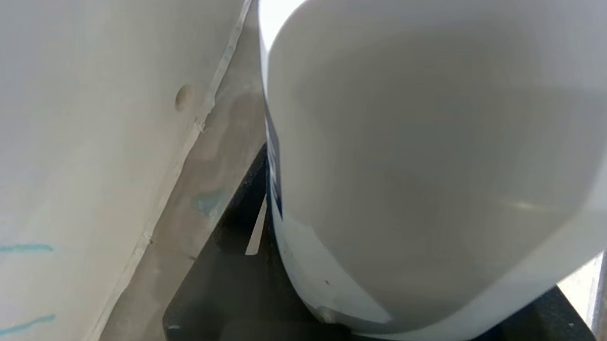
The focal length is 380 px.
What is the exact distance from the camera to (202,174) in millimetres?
279

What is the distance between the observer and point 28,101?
6.07 inches

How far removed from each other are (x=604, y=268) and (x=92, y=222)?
0.34 meters

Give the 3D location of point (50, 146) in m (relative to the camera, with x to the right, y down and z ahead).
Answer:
(-0.112, -0.011, 0.171)

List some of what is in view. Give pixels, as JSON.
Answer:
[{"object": "cleaner", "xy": [445, 160]}]

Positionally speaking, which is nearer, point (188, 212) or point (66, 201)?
point (66, 201)

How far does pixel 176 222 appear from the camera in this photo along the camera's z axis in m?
0.27

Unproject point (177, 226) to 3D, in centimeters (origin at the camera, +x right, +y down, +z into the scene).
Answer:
(-8.9, 4.0, 27.1)

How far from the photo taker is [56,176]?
180 mm

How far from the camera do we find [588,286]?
25.7 centimetres

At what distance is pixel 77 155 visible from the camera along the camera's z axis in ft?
0.61

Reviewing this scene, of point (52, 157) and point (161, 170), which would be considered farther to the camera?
point (161, 170)

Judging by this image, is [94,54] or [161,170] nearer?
[94,54]

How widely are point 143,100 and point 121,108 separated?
0.65 inches

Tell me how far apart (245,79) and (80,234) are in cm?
15.5

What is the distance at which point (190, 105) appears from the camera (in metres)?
0.27

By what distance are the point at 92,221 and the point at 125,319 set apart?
8.6 centimetres

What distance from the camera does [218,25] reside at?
272 mm
